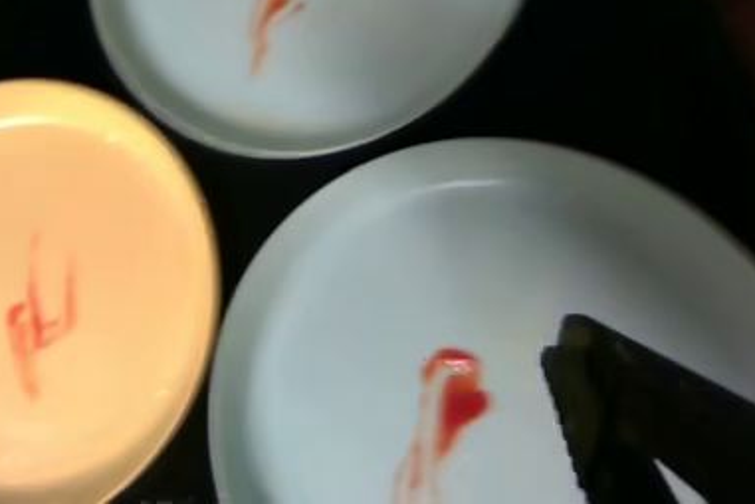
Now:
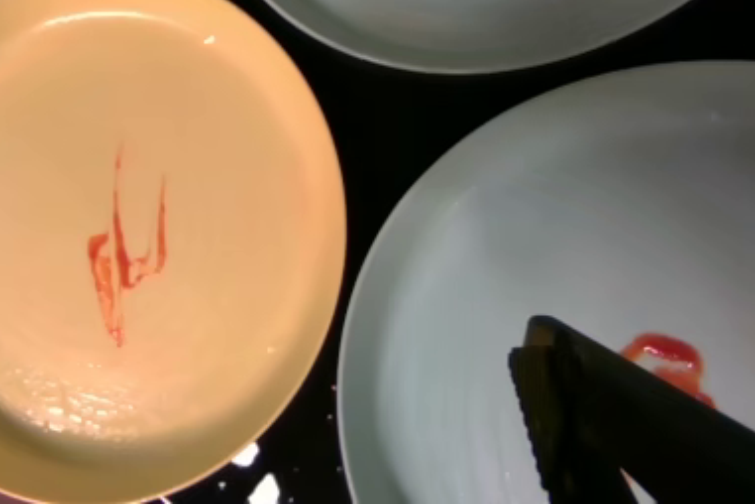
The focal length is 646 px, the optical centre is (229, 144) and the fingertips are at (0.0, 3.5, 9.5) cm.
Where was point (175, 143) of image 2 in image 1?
[83, 223]
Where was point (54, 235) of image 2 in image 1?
out of view
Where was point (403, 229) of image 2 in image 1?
[259, 281]
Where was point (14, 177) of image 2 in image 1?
out of view
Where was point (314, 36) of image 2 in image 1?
[190, 131]
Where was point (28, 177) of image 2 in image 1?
out of view
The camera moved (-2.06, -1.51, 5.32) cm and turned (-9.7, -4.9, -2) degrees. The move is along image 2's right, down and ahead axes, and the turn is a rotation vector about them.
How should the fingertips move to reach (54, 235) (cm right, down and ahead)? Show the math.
In image 1: out of view, so can't triangulate
Estimated depth ≈ 24.4 cm
Right of the camera = (x - centre x) × depth / focal length = (54 - 229) × 24.4 / 646 = -6.6 cm
Down from the camera = (y - centre y) × depth / focal length = (235 - 144) × 24.4 / 646 = 3.4 cm
Offset = (right, down, depth) - fingertips = (-6.6, 3.4, 24.4) - (0.0, 3.5, 9.5) = (-6.6, -0.1, 14.9) cm
Between the fingers? no
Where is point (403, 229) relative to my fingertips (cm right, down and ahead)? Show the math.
In image 1: (259, 281)
Lens distortion: small
With the camera's turn undone = (259, 281) rotated by (9.7, 4.9, 2) degrees = (311, 172)
Shift in x = 311 - 403 = -92 px
Pixels from centre = 311 - 229 = 82 px
Depth = (focal length × move right - pixels from centre × move ahead) / shift = (646 × (-2.06) - 82 × 5.32) / (-92) = (-1330.76 - 436.24) / (-92) = -1767 / (-92) = 19.2 cm
Right of the camera = (x - centre x) × depth / focal length = (403 - 229) × 19.2 / 646 = 5.2 cm
Down from the camera = (y - centre y) × depth / focal length = (229 - 144) × 19.2 / 646 = 2.5 cm
Offset = (right, down, depth) - fingertips = (5.2, 2.5, 19.2) - (0.0, 3.5, 9.5) = (5.2, -1.0, 9.7) cm
Between the fingers? no
